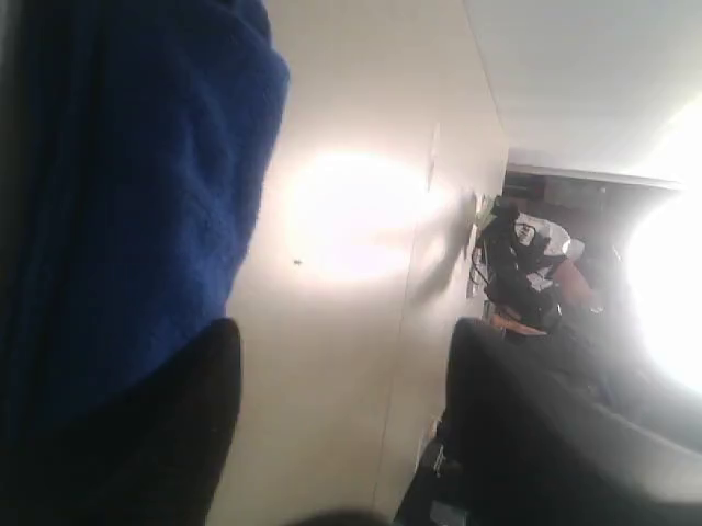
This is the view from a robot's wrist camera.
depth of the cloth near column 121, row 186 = 5.6 inches
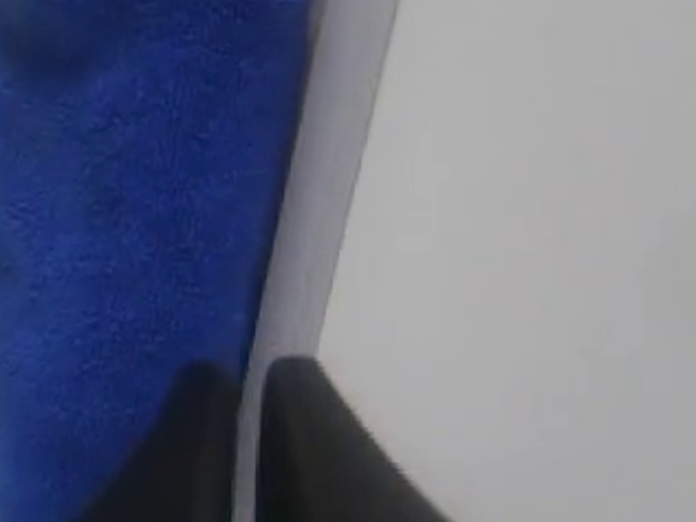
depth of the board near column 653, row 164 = 6.8 inches
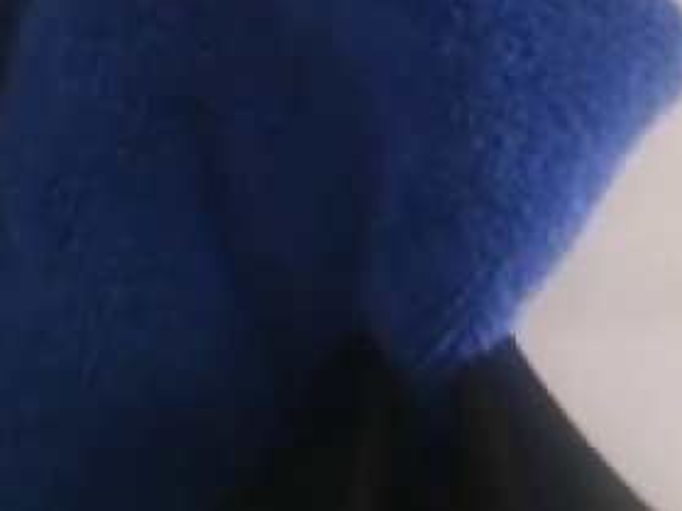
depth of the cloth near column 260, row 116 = 4.2 inches
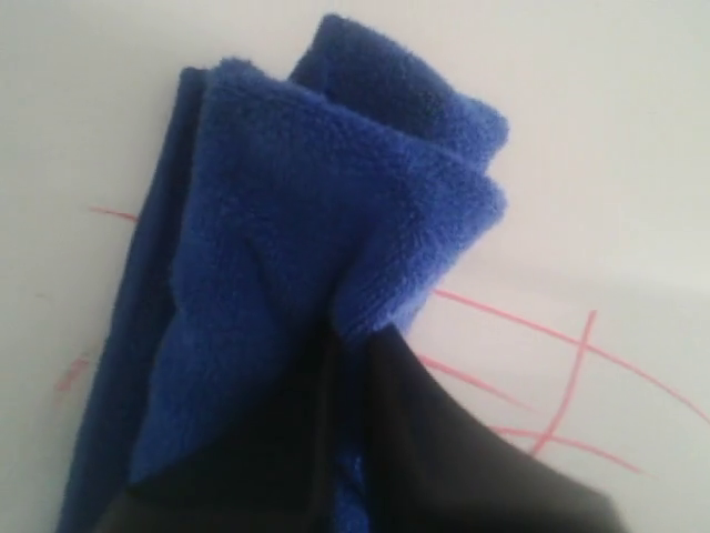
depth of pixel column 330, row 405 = 3.3 inches
